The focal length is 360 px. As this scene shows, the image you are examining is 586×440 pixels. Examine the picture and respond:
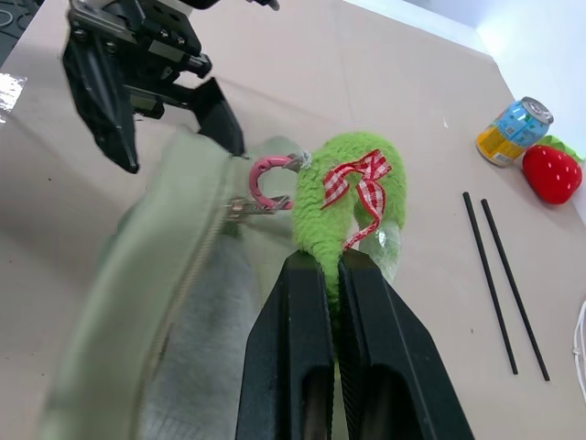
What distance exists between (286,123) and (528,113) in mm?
328

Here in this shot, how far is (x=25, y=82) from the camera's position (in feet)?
1.110

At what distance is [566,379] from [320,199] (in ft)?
1.396

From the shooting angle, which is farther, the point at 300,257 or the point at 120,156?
the point at 120,156

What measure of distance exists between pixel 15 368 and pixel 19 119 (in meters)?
0.215

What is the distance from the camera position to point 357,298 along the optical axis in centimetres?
7.2

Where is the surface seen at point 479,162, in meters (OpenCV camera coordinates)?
(0.290, -0.088, 0.546)

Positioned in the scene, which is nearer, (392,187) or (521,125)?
(392,187)

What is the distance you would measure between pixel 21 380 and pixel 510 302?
456 millimetres

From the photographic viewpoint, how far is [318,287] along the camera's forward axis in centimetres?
7.5

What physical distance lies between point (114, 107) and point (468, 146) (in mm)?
535

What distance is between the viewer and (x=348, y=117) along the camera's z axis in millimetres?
490

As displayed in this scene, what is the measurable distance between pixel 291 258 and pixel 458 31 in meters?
0.971

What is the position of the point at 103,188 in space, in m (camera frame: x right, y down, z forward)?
(-0.159, -0.028, 0.308)

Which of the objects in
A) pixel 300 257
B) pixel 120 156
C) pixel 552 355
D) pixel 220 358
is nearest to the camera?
pixel 300 257

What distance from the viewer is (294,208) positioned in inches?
3.91

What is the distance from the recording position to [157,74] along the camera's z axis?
0.227m

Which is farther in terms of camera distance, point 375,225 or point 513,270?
point 513,270

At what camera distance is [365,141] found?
0.339 ft

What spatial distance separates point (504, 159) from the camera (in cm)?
53.7

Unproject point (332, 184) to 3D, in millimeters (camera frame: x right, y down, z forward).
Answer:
(12, -10, 98)

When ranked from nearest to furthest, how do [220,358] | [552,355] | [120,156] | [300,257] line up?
[300,257] < [120,156] < [220,358] < [552,355]

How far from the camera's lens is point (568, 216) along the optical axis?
1.779 ft
